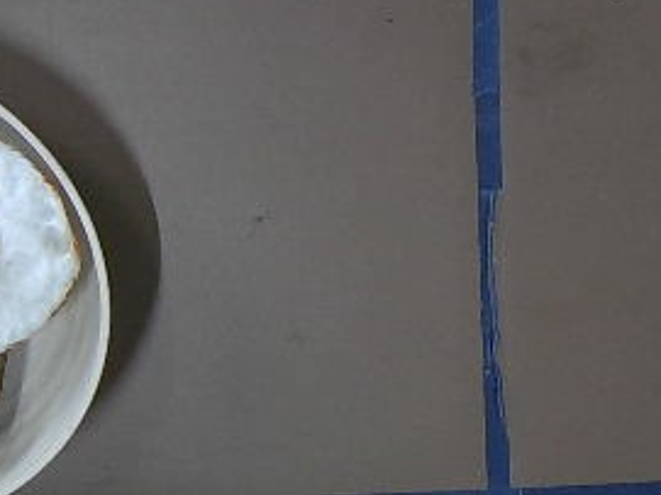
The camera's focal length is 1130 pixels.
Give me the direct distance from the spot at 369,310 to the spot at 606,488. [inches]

5.0 inches.

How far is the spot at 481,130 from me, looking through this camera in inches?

17.2 inches.

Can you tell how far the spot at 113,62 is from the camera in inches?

17.5 inches.

